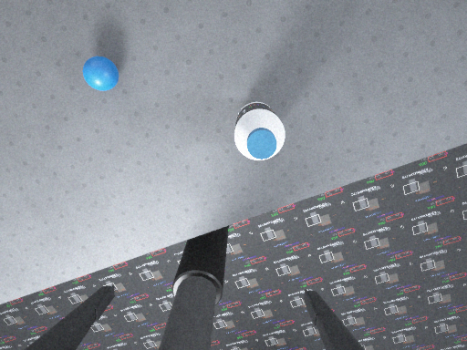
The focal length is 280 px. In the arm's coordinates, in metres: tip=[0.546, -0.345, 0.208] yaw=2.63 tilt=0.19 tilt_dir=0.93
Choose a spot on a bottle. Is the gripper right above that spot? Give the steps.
Bottle: at (261, 136)
Where the gripper would land: (232, 142)
Offset right in the image ≈ 0.033 m
Offset up in the image ≈ 0.041 m
Image right, in the arm's axes = (cos(yaw), sin(yaw)) = (cos(2.63), sin(2.63)) = (-0.872, 0.490)
Image up, in the arm's axes = (-sin(yaw), cos(yaw)) = (-0.490, -0.872)
Move = offset right × image right + offset up × image up = 0.033 × (-0.872, 0.490) + 0.041 × (-0.490, -0.872) = (-0.049, -0.020) m
Target = tip + move = (0.546, -0.345) + (-0.049, -0.020) = (0.497, -0.365) m
Distance to move = √((-0.049)² + (-0.020)²) = 0.053 m
Lined up (within 0.02 m)? 0.053 ≥ 0.02, so no
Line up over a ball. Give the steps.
Ball: at (100, 73)
Where the gripper would land: (232, 142)
Offset right in the image ≈ -0.164 m
Offset up in the image ≈ 0.092 m
Image right, in the arm's axes = (cos(yaw), sin(yaw)) = (cos(2.63), sin(2.63)) = (-0.872, 0.490)
Image up, in the arm's axes = (-sin(yaw), cos(yaw)) = (-0.490, -0.872)
Move = offset right × image right + offset up × image up = -0.164 × (-0.872, 0.490) + 0.092 × (-0.490, -0.872) = (0.098, -0.161) m
Target = tip + move = (0.546, -0.345) + (0.098, -0.161) = (0.644, -0.506) m
Distance to move = √(0.098² + (-0.161)²) = 0.188 m
Already lined up (within 0.02 m)? 0.188 ≥ 0.02, so no
